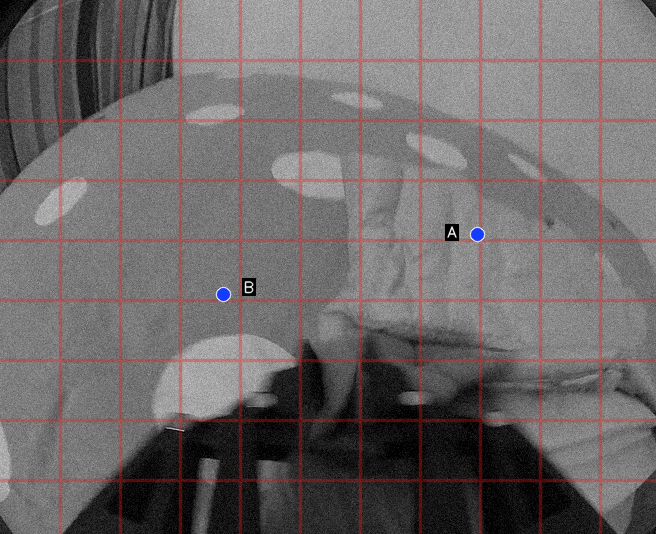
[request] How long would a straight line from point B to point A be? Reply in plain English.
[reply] Point B and point A are 20.3 cm apart.
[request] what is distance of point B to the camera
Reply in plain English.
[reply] Along the camera's viewing axis, point B is 18.2 cm out.
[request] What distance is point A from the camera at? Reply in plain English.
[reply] From where the picture was taken, point A is about 20.0 cm away.
